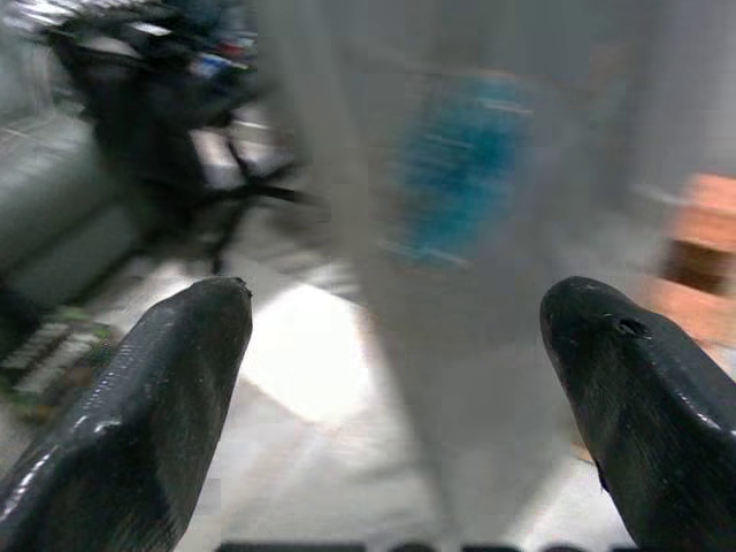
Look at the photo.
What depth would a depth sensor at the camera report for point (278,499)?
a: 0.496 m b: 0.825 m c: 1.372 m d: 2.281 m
b

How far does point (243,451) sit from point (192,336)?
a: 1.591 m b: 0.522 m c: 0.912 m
c

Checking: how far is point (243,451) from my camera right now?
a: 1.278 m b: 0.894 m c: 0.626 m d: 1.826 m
b

